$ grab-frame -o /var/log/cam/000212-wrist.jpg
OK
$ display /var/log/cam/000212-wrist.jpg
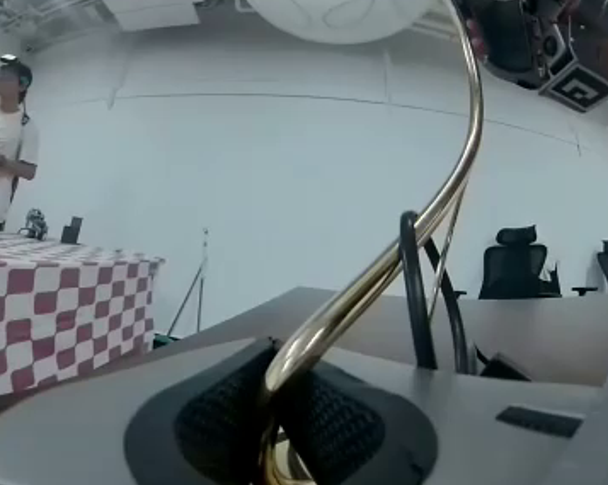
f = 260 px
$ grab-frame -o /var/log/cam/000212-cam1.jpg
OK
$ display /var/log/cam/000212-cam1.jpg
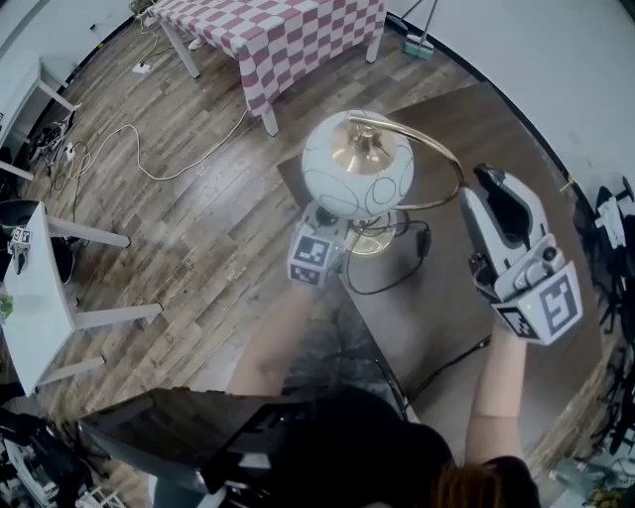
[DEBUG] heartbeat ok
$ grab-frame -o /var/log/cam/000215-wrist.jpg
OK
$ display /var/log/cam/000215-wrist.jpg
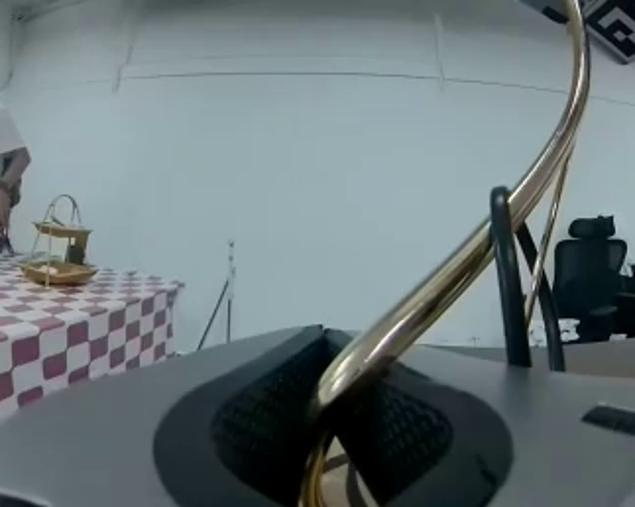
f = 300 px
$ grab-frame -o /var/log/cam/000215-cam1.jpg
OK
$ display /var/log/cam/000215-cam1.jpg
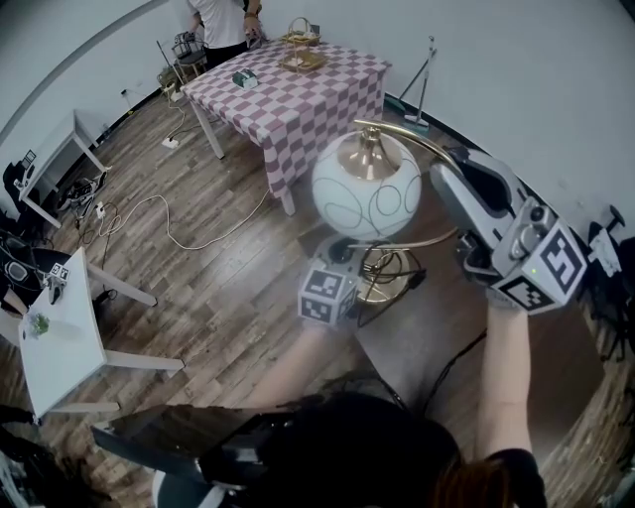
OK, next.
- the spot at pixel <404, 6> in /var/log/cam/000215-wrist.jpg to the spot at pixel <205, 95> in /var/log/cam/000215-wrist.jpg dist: 1.64 metres
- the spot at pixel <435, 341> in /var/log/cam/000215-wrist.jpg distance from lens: 1.87 metres
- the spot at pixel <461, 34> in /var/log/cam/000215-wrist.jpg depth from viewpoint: 1.64 metres
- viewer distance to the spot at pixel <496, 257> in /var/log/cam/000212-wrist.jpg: 1.82 metres
